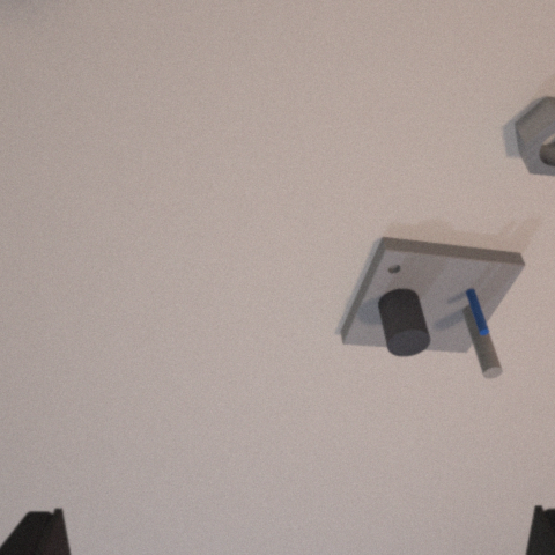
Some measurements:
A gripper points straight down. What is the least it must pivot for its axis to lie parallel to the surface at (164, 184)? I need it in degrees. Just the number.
90

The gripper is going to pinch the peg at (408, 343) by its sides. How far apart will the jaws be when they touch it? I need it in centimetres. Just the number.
2.4

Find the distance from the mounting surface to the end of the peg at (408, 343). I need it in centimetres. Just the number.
3.0

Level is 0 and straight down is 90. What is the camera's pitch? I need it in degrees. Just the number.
43

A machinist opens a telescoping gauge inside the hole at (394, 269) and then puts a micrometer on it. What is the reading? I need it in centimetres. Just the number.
0.7

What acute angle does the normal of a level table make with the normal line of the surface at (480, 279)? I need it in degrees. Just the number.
0

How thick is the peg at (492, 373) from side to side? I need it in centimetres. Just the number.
1.1

